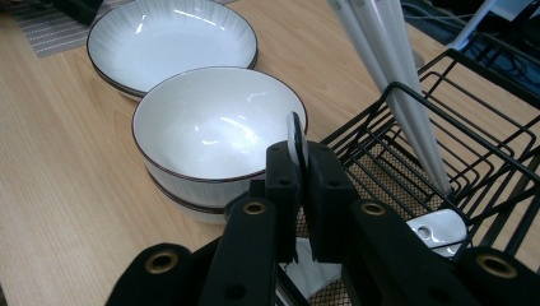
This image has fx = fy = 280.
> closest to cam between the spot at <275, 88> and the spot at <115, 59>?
spot at <275, 88>
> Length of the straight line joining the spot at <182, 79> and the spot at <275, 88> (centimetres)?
7.1
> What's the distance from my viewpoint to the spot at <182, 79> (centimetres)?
21.0
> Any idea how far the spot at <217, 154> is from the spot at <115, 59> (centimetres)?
18.6
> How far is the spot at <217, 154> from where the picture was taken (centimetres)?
21.8
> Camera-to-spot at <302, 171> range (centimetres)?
9.6
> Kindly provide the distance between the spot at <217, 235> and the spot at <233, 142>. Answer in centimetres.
7.8
